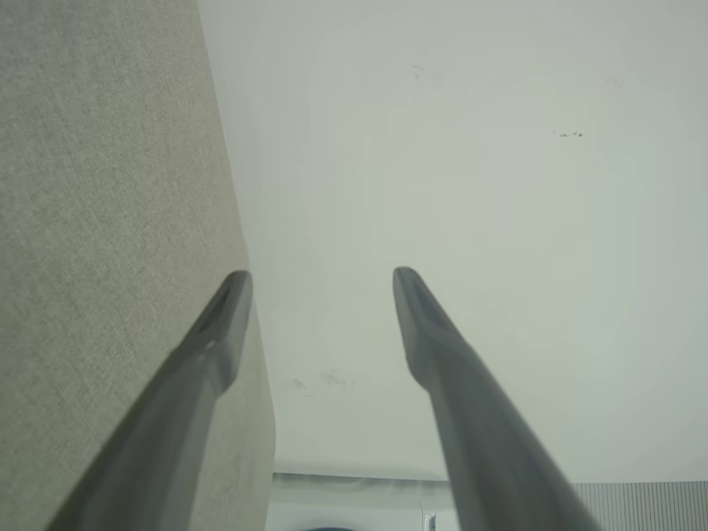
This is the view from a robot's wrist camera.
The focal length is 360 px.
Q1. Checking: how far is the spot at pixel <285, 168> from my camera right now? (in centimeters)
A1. 62.3

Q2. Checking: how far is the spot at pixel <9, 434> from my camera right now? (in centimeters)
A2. 13.6

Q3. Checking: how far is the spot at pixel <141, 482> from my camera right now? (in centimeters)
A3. 5.2

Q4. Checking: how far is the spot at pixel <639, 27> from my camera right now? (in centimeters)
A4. 51.5

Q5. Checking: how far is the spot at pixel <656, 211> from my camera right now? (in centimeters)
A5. 69.0

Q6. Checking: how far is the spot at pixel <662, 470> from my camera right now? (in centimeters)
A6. 111.9

